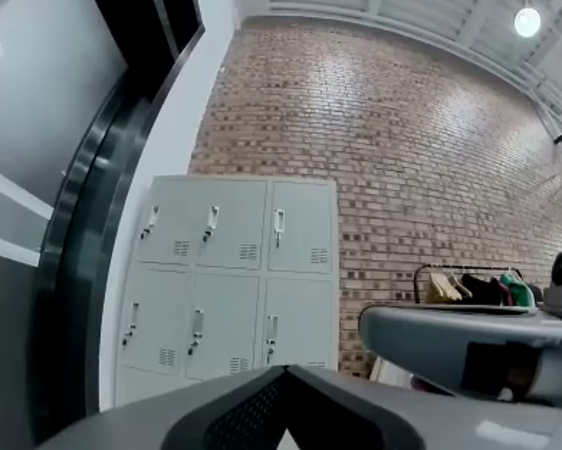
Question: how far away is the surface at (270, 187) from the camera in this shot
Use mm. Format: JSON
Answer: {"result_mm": 1010}

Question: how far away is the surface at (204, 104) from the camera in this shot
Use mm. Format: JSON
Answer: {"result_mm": 1808}

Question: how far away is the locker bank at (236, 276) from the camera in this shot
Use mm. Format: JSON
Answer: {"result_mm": 831}

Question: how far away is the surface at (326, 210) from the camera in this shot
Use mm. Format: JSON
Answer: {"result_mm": 968}

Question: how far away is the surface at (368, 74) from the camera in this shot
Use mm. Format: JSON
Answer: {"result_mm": 2170}

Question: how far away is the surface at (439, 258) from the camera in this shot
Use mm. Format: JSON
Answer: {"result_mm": 1321}

